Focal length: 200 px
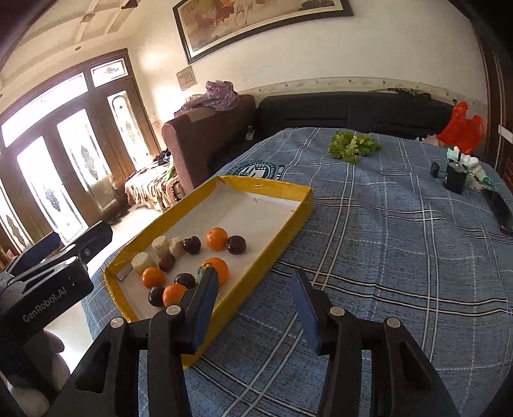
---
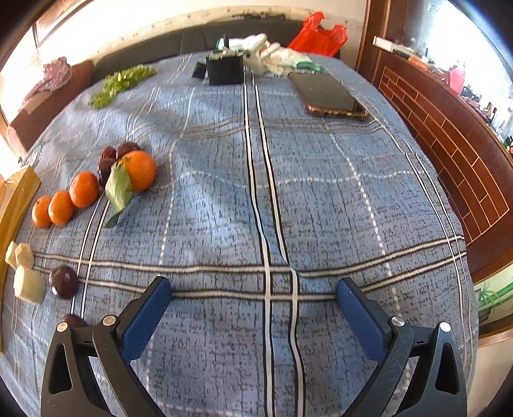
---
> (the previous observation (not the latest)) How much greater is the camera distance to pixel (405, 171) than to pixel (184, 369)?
17.7 cm
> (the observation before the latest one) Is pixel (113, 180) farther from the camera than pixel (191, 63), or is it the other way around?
pixel (113, 180)
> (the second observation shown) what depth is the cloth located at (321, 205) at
13.0 cm
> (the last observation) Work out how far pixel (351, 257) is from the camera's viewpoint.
11.0 cm
